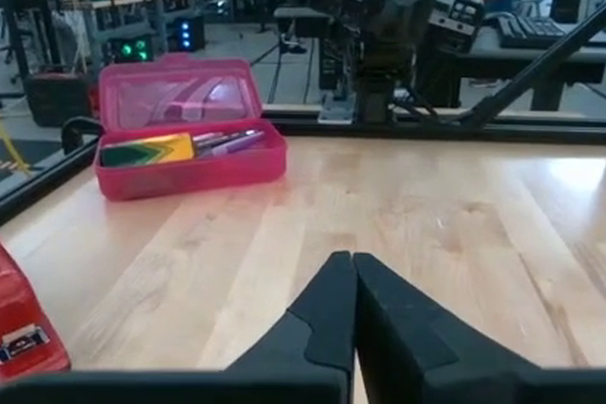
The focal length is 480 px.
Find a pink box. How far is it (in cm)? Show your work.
Pixel: (176, 94)
Endpoints: (106, 132), (261, 113)
Apparent size = sqrt((261 - 106)**2 + (132 - 113)**2) = 156 px
Real size ~ 20.2 cm
Distance = focal length * real size / apparent size = 480 * 20.2 / 156 = 62.2 cm
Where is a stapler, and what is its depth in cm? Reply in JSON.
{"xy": [19, 349], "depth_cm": 28.2}
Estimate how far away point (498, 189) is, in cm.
52.1
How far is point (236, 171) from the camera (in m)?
0.539
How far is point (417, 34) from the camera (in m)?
0.485
